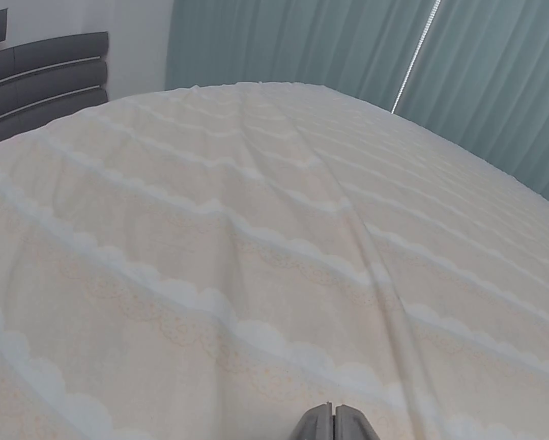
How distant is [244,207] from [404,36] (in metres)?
1.442

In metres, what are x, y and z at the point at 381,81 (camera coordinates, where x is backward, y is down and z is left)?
(-1.284, -0.760, -0.527)

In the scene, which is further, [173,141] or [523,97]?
[523,97]

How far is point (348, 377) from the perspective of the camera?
0.114m

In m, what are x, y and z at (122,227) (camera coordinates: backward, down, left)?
(-0.181, 0.002, 0.107)

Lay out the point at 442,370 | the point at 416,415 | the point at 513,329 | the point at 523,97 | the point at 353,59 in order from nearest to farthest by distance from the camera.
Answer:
the point at 416,415
the point at 442,370
the point at 513,329
the point at 523,97
the point at 353,59

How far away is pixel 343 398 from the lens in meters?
0.105

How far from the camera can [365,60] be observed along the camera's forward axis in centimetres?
128.0

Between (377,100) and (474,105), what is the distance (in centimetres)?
51.0

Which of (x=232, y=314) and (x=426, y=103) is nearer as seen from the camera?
(x=232, y=314)

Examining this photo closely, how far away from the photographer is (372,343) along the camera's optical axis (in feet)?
0.433

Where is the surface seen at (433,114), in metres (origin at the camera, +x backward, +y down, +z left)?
(-1.216, -0.595, -0.794)

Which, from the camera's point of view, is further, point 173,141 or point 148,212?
point 173,141

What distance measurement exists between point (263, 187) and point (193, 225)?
0.275 feet

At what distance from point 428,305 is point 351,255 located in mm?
70

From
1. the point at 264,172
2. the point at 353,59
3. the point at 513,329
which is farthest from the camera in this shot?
the point at 353,59

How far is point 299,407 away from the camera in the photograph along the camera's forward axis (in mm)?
100

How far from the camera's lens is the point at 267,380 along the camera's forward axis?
110 millimetres

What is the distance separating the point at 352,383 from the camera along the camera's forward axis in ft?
0.367

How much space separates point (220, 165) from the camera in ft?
0.901

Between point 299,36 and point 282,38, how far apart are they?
0.366 feet

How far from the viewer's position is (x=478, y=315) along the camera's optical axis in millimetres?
162

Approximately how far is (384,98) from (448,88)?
33.6 centimetres
